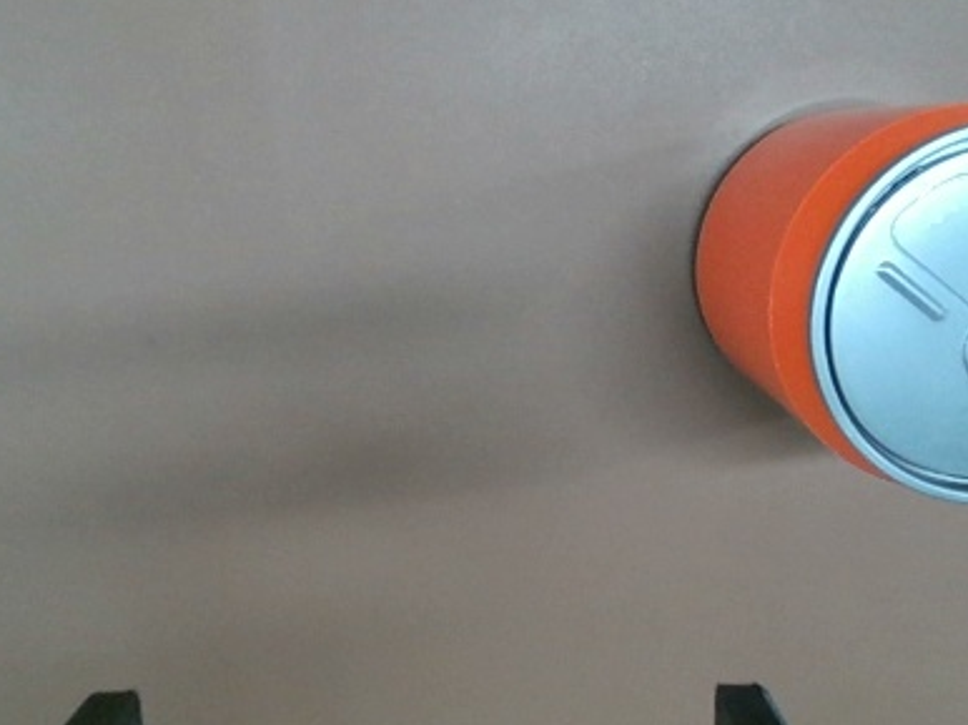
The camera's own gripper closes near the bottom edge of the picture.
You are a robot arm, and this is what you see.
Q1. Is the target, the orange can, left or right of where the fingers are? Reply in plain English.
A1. Right, no doubt.

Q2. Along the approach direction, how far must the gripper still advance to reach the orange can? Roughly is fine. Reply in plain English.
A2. 10 in more.

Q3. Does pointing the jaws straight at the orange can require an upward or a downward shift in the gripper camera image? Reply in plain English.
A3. Up.

